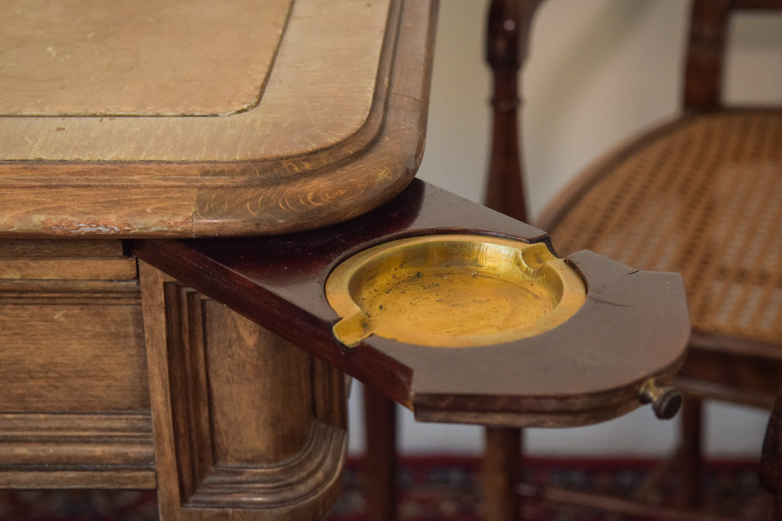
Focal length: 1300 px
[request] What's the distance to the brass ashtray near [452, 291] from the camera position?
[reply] approximately 56.4 cm
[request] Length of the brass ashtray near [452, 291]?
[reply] approximately 11.0 cm
